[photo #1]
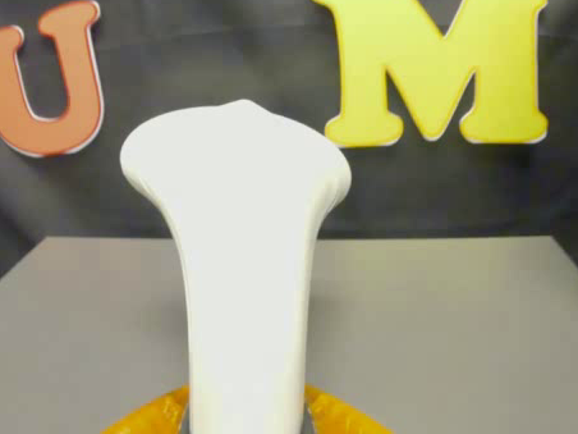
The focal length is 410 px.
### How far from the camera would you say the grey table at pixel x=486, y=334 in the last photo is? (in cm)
Roughly 25.3 cm.

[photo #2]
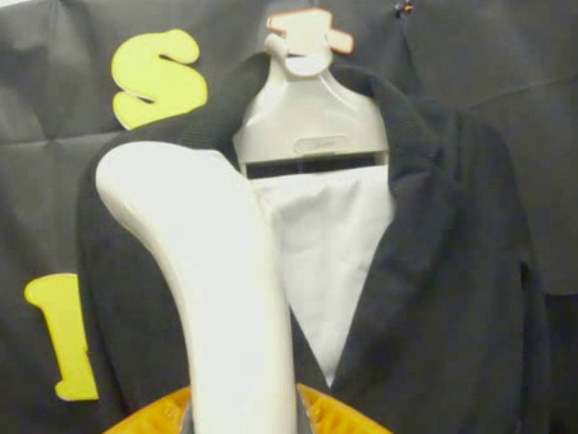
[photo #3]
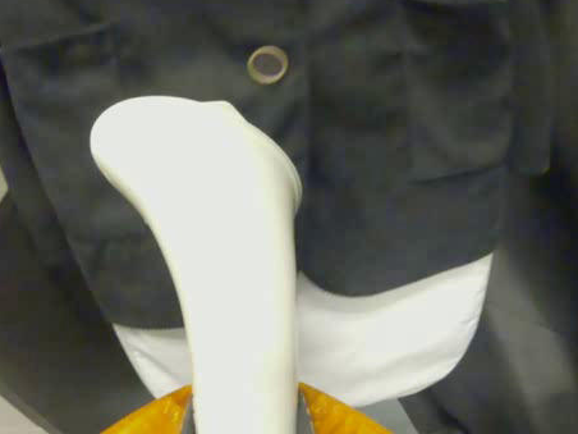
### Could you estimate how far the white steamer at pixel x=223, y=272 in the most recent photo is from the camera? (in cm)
About 12.1 cm from the camera.

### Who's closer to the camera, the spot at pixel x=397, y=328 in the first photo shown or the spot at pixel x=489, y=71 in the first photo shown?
The spot at pixel x=397, y=328 in the first photo shown is closer.

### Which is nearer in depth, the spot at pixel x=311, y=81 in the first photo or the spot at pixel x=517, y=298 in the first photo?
The spot at pixel x=517, y=298 in the first photo is nearer.

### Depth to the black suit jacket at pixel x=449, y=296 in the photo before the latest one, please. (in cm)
Close to 32.0 cm.

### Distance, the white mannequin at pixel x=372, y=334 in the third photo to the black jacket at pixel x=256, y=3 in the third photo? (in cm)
29.9 cm or so.

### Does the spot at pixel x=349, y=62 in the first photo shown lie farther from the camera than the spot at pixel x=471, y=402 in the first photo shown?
yes

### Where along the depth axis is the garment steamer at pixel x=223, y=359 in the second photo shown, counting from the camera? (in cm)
Around 11.1 cm.

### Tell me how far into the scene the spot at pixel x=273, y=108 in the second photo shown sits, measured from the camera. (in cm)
Roughly 34.4 cm from the viewpoint.

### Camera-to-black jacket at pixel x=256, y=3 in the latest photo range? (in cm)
I'd say 21.0 cm.

